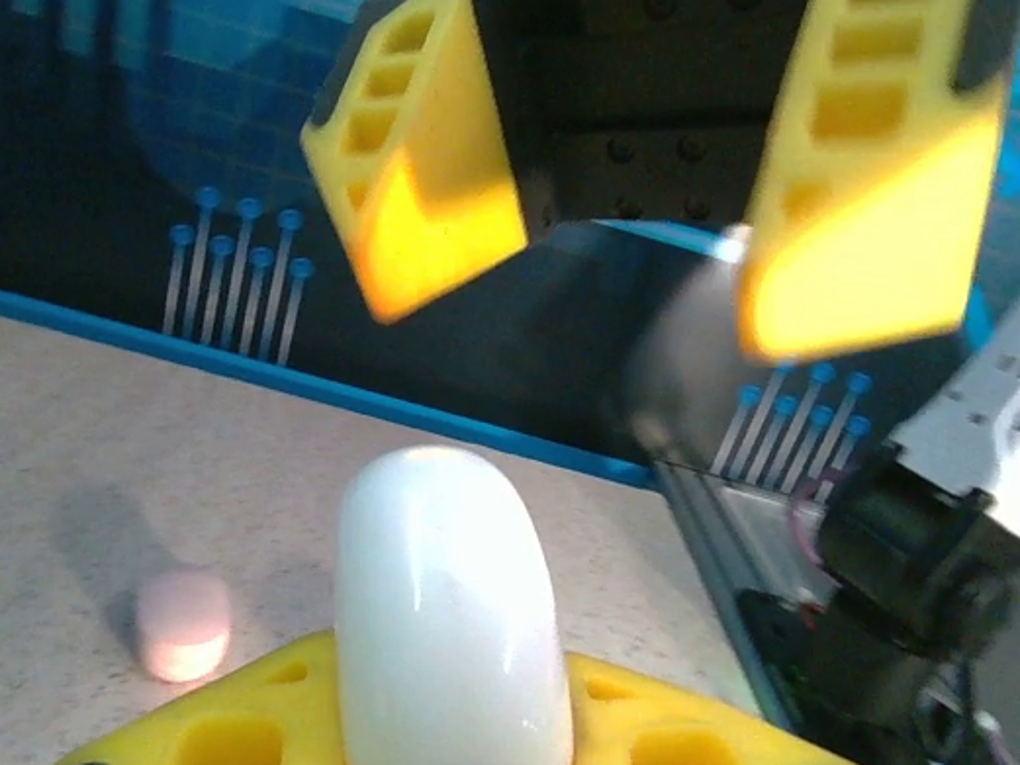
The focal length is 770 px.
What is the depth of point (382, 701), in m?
0.061
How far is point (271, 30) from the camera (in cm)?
61.3
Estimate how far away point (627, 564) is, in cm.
53.7
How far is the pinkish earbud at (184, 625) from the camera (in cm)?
32.5
